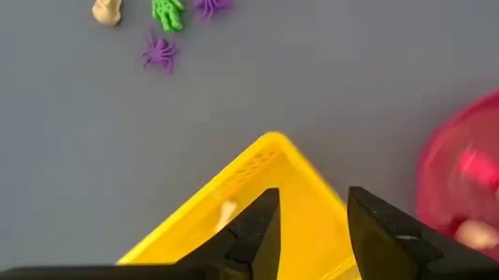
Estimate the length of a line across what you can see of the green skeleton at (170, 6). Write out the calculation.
Actual span ≈ 2.0 cm
Edges: (152, 8), (182, 6)
Span in the image = √((182 - 152)² + (8 - 6)²) = 30 px
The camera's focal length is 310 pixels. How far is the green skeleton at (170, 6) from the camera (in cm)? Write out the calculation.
Distance from the camera = focal length · actual span / span in the image = 310 · 2.0 / 30 = 20.7 cm
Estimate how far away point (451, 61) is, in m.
0.185
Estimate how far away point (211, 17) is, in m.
0.202
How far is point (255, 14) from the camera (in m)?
0.198
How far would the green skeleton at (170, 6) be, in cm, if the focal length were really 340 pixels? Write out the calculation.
Distance from the camera = focal length · actual span / span in the image = 340 · 2.0 / 30 = 22.7 cm
